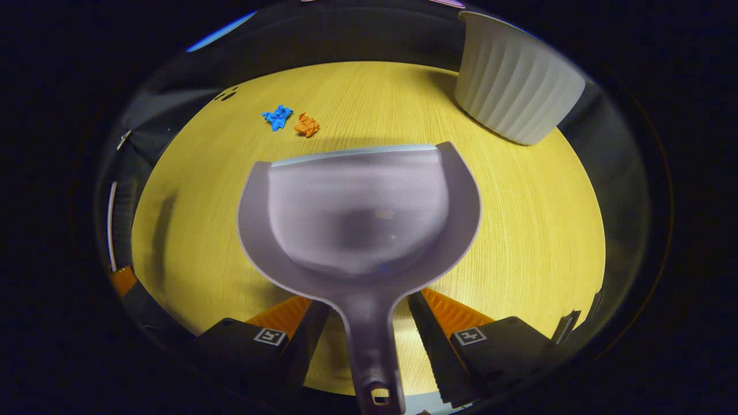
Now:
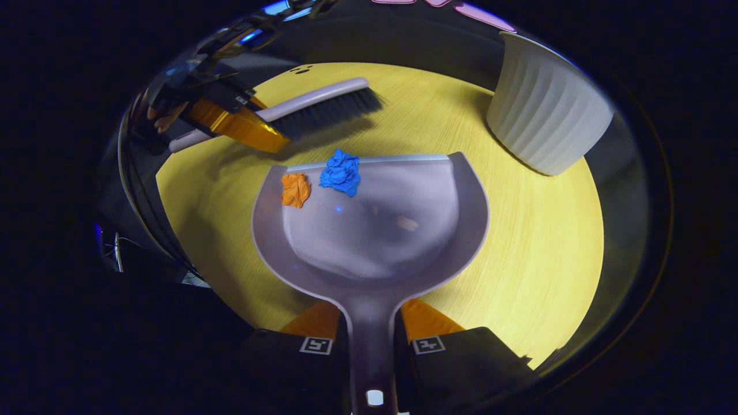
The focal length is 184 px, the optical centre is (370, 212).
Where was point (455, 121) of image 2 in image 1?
[423, 107]
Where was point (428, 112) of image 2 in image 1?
[395, 104]
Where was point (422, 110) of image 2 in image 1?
[387, 103]
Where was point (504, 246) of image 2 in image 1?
[517, 212]
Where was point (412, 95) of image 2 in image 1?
[368, 90]
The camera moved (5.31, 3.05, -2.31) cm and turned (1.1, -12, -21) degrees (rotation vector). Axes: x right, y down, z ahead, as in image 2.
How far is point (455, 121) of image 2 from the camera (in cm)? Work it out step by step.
Same point in image 1: (423, 107)
Lens distortion: too large to triangulate
Estimated depth ≈ 22.4 cm
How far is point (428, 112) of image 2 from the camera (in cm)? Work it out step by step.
Same point in image 1: (395, 104)
Lens distortion: too large to triangulate
Estimated depth ≈ 23.2 cm
